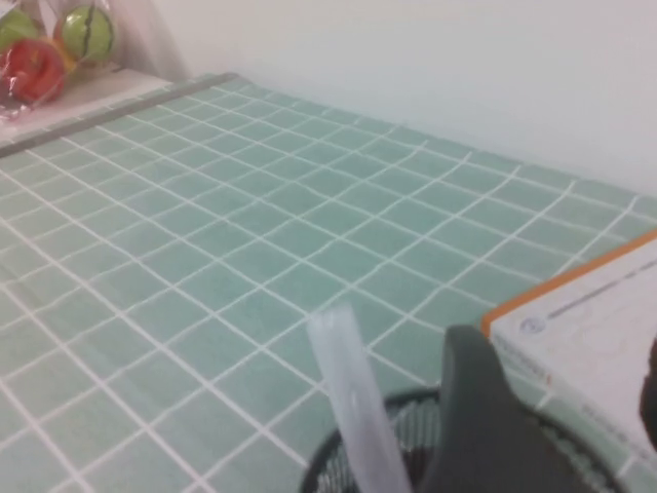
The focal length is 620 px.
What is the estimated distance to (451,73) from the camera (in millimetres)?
608

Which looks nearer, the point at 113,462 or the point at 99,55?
the point at 113,462

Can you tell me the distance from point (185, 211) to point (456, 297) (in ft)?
0.87

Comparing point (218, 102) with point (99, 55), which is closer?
point (218, 102)

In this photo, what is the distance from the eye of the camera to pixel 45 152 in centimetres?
71.2

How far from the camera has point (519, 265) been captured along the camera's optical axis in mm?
449

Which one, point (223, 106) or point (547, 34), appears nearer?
point (547, 34)

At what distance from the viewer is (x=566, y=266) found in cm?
44.7

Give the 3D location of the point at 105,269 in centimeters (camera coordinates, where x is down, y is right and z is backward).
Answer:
(1.3, -17.1, -49.5)

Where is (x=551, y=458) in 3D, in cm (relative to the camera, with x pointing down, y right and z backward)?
(2.1, 2.4, -6.5)

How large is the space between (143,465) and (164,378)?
0.06m

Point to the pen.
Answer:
(354, 406)

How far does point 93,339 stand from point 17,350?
0.165 feet

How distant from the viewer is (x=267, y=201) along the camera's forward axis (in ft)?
1.86

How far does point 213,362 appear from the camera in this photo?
1.301 ft

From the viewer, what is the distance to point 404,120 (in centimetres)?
68.0

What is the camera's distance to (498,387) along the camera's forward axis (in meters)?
0.09

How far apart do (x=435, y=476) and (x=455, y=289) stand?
383mm
